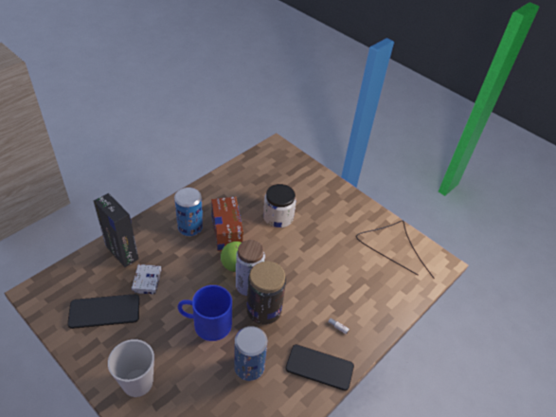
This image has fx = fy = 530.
Find the distance between the spot at pixel [128, 381] and the camera. (in meters) Round it. Leave out the unit. 1.0
Find the distance between the spot at pixel [43, 314] and the camera. (in meters) Round it. Leave out the unit. 1.2
Find the distance between the box at pixel [146, 280] and the camera. (in meters) Round it. Leave out the unit. 1.3
Find the distance between the cup at pixel [133, 366] and the camera. (in meters) Round it. Leave out the unit. 1.1
Find the distance between the jar at pixel [279, 206] and the camera. (in meters) Round it. Leave out the unit. 1.4
Find the distance between the spot at pixel [111, 298] and the camera. (in meters) Round it. Leave out the unit. 1.2
How far away does the spot at pixel [313, 366] sit from the point where this was shot (meters)? Round it. Leave out the unit. 1.2
